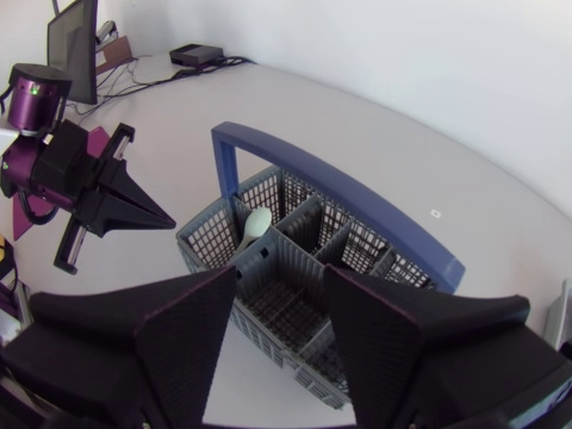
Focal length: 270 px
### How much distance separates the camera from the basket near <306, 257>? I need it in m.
about 0.239 m

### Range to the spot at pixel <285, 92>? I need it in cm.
about 68.8 cm

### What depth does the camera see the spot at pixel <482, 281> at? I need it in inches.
about 12.7 in

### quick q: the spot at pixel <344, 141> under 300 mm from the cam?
no

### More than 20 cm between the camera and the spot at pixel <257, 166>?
yes

